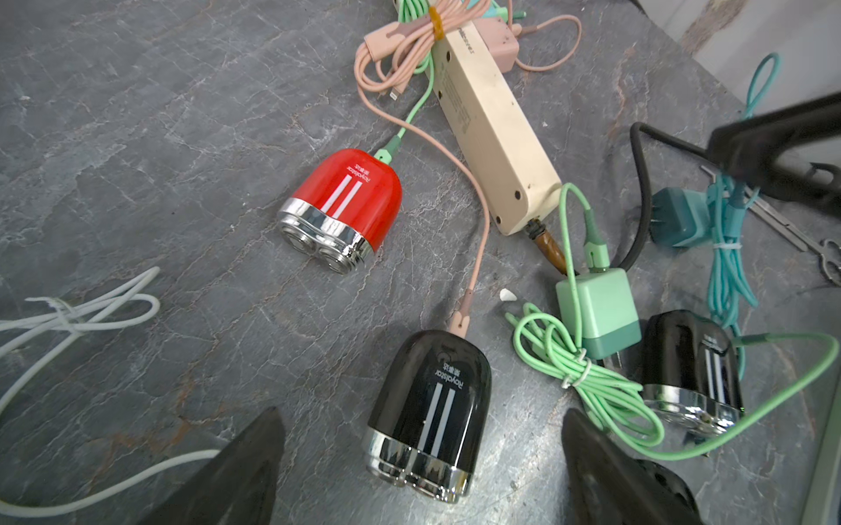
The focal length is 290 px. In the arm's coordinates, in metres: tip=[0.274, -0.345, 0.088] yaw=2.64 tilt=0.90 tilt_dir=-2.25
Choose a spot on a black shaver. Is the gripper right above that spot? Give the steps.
Black shaver: at (430, 400)
Where the gripper would land: (407, 417)
Gap right in the picture ~ 0.011 m
Gap up in the picture ~ 0.006 m
Picture right, in the arm's axes = (cos(yaw), sin(yaw)) = (cos(2.64), sin(2.64)) = (-0.877, 0.481)
Picture up, in the arm's axes = (-sin(yaw), cos(yaw)) = (-0.481, -0.877)
Move = gap right * picture right + gap up * picture up = 0.011 * (-0.877, 0.481) + 0.006 * (-0.481, -0.877) = (-0.013, 0.000) m
Goal = tip + move = (0.274, -0.345) + (-0.013, 0.000) = (0.261, -0.345) m
Length of the move = sqrt((-0.013)**2 + 0.000**2) = 0.013 m
Lined up (within 0.02 m)? 0.013 < 0.02, so yes
